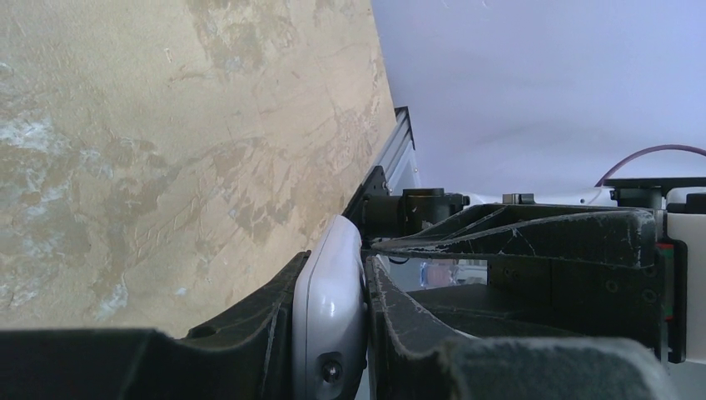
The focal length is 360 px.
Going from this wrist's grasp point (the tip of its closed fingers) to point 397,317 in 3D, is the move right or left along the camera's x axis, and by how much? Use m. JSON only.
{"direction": "right", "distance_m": 0.017}

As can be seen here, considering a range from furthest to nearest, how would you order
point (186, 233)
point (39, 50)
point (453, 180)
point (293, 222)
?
point (453, 180)
point (293, 222)
point (186, 233)
point (39, 50)

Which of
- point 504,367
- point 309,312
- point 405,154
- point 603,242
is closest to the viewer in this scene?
point 504,367

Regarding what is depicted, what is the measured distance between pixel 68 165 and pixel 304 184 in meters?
0.233

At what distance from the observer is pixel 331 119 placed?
46.4cm

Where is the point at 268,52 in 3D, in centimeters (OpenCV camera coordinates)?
(-8.8, -14.7, 34.8)

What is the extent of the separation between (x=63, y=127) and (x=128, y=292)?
0.341 feet

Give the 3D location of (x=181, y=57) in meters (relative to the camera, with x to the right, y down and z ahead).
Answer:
(-0.130, -0.107, 0.261)

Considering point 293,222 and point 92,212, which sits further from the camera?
point 293,222

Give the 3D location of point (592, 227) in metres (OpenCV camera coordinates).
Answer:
(0.095, 0.010, 0.145)

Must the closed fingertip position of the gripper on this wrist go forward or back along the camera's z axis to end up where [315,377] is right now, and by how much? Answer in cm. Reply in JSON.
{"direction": "back", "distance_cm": 5.6}

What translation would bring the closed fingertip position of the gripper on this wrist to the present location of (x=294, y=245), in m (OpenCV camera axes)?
(-0.062, 0.022, 0.240)

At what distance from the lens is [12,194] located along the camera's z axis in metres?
0.174

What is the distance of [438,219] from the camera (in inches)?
17.77

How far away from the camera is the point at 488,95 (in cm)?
66.5

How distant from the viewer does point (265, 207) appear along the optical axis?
1.128 ft

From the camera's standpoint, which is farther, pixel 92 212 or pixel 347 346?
pixel 92 212

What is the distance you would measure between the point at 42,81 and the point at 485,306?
10.14 inches

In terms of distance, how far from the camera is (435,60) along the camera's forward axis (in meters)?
0.659

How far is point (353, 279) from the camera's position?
10.7cm

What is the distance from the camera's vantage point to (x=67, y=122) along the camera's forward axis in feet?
0.638

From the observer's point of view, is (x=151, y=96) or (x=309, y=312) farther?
(x=151, y=96)

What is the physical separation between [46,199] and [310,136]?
0.268 meters

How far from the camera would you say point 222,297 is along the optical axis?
295 millimetres

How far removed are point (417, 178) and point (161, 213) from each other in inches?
25.03

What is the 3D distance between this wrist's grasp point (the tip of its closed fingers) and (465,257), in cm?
6.7

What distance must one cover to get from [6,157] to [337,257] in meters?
0.176
